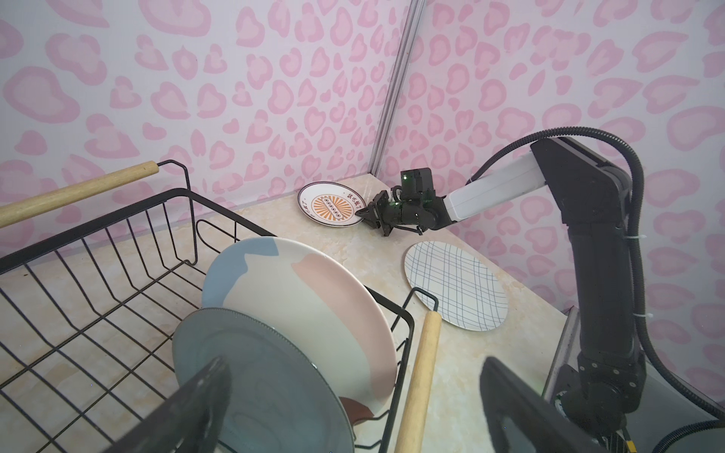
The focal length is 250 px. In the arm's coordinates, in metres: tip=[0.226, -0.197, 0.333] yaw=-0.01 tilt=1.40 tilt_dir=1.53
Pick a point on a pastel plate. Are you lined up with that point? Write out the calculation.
Pastel plate: at (306, 298)
Where the gripper would land, going straight down: below the image
Offset right in the image ≈ -0.020 m
Offset up in the image ≈ 0.131 m
Image right, in the arm's axes = (cos(yaw), sin(yaw)) = (cos(-0.01), sin(-0.01)) = (1.000, -0.010)
Image up, in the arm's axes = (-sin(yaw), cos(yaw)) = (0.010, 1.000)
Move = offset right · image right + offset up · image up = -0.020 · (1.000, -0.010) + 0.131 · (0.010, 1.000) = (-0.019, 0.131) m
New position = tip + move = (0.226, -0.197) + (-0.019, 0.131) = (0.207, -0.066) m
Length of the move = √((-0.019)² + 0.131²) = 0.132 m
Lined up (within 0.02 m)? 0.132 ≥ 0.02, so no
